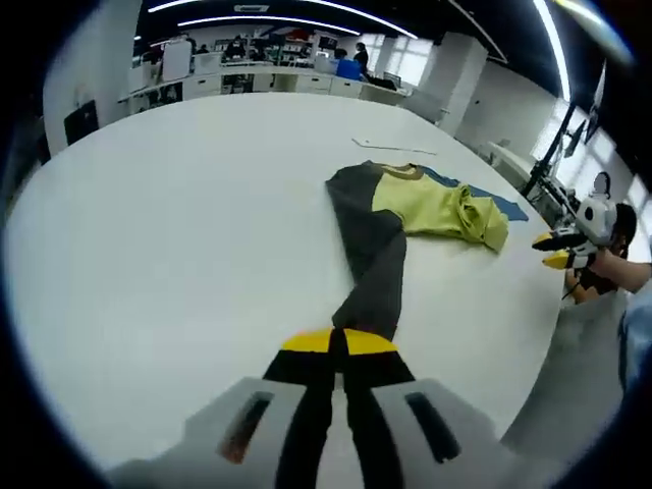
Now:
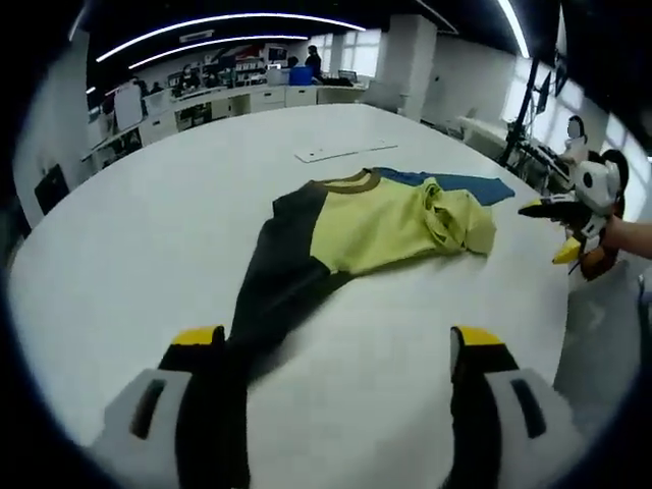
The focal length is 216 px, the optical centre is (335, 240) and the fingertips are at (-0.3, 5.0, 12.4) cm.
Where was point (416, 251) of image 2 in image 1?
[448, 228]
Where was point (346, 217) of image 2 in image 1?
[398, 193]
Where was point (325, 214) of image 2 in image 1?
[381, 187]
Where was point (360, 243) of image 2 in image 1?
[410, 212]
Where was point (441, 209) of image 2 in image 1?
[470, 206]
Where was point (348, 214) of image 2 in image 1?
[400, 191]
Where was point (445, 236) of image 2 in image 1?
[471, 225]
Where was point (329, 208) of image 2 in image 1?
[384, 184]
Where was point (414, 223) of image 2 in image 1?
[448, 210]
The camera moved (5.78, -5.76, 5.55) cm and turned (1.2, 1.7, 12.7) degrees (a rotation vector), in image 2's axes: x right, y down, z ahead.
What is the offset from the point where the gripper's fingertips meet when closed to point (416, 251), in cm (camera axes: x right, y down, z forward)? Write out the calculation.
Match in image 1: (448, 228)
Lens distortion: too large to triangulate
Depth by eye ≈ 23.4 cm
Right of the camera ≈ 9.3 cm
Down from the camera ≈ 1.2 cm
Offset = (right, down, depth) − fingertips = (9.3, 1.2, 23.4) − (-0.3, 5.0, 12.4) = (9.6, -3.8, 11.0) cm
Between the fingers? no
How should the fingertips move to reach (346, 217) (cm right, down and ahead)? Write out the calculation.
Match in image 1: (398, 193)
Lens distortion: too large to triangulate
Depth by eye ≈ 28.2 cm
Right of the camera = (x − centre x) × depth / focal length = (346 − 335) × 28.2 / 216 = 1.4 cm
Down from the camera = (y − centre y) × depth / focal length = (217 − 240) × 28.2 / 216 = -3.0 cm
Offset = (right, down, depth) − fingertips = (1.4, -3.0, 28.2) − (-0.3, 5.0, 12.4) = (1.7, -8.0, 15.8) cm
Between the fingers? no
